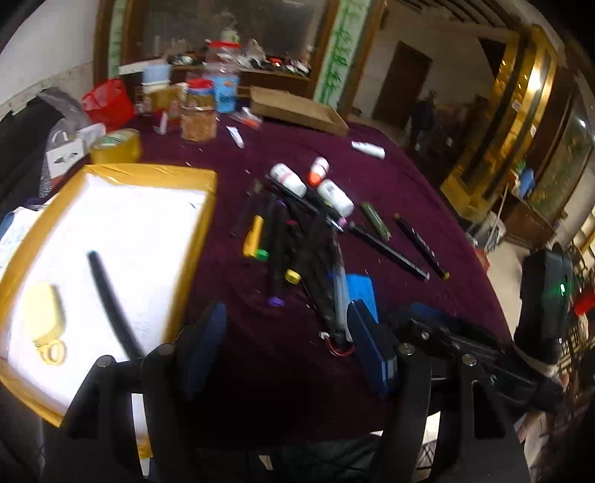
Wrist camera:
the point at (387, 282) depth value	29 centimeters
the point at (220, 286) distance from lens	23 centimeters
the point at (437, 126) camera range	255 centimeters
